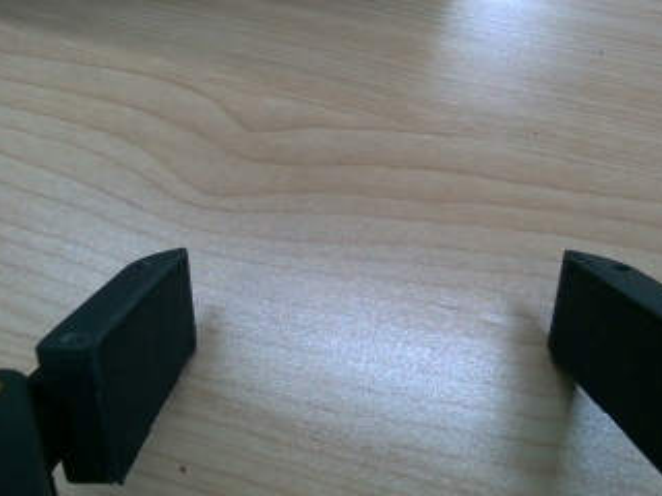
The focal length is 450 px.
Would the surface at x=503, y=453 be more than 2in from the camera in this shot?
yes
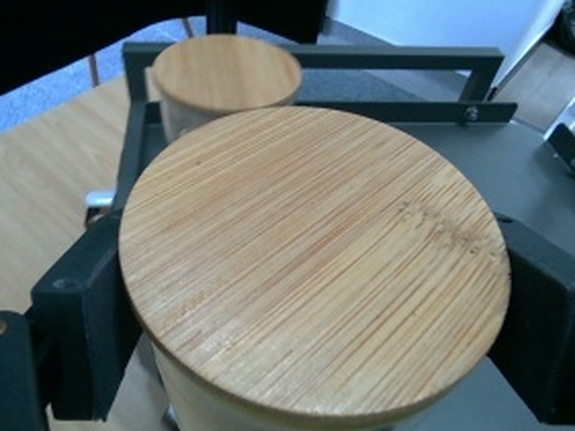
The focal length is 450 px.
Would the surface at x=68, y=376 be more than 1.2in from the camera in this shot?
yes
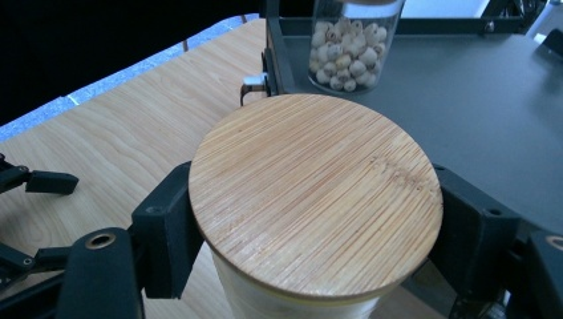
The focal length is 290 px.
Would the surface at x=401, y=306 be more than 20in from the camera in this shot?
no
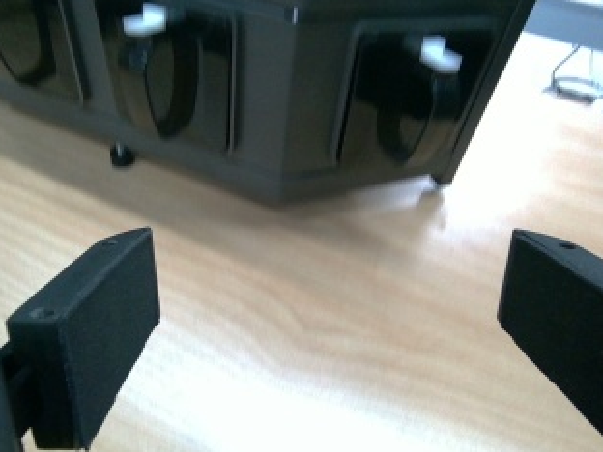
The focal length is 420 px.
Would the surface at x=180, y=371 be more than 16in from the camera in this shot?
no
